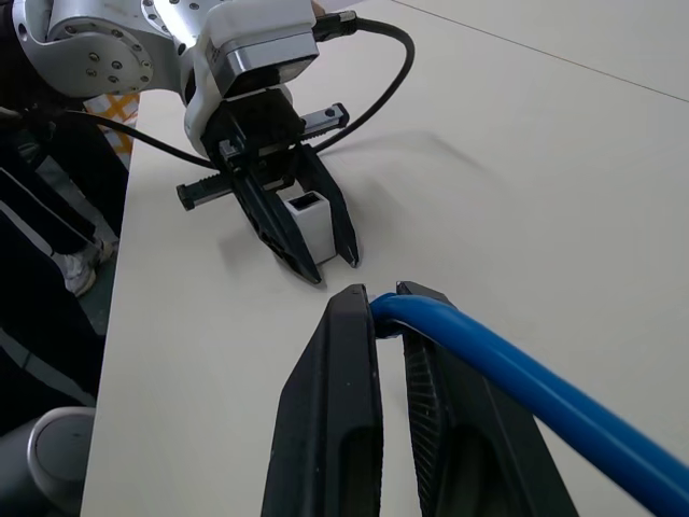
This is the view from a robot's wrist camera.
Give me the range from the camera to the point at x=240, y=144. Give it in centimeters.
Answer:
22.1 cm.
Please tell me whether the point at x=310, y=38 or the point at x=403, y=152 is farther from the camera.
Answer:
The point at x=403, y=152.
Is the point at x=616, y=68 in front of the point at x=303, y=282, as seen from the camera? (yes/no)
Answer:
No.
How far apart, point to point, are the point at x=303, y=282 and the point at x=336, y=197 in centimeters?
Answer:
5.2 cm.
What's the depth to the point at x=251, y=307 in centimeters?
Answer:
23.8 cm.
Tell me how far into the scene the point at x=336, y=197 sits, measured from the camera. Give it in centimeters.
Answer:
24.5 cm.
Find the distance between the point at x=616, y=68 and the point at x=251, y=307. Give it in centimeters.
Answer:
36.1 cm.
